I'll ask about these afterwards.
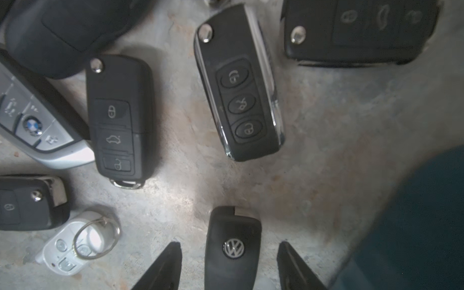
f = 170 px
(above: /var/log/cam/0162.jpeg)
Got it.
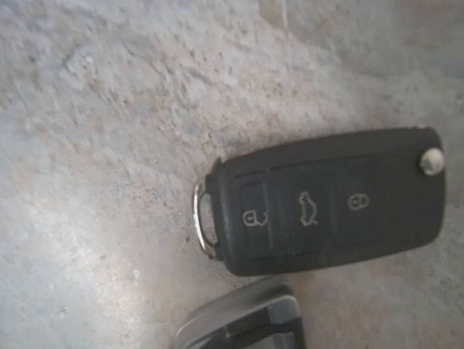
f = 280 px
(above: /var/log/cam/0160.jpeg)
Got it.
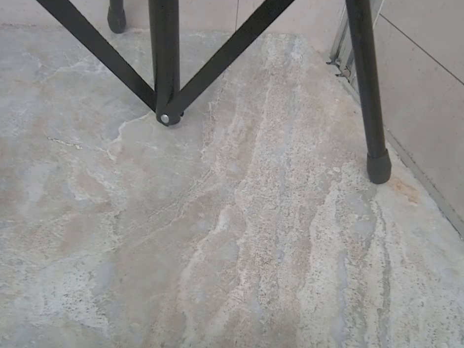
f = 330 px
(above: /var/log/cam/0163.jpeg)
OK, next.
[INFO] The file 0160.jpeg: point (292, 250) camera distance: 3.0 inches.
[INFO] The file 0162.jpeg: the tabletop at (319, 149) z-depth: 4.2 inches.
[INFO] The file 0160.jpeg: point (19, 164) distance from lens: 3.5 inches.
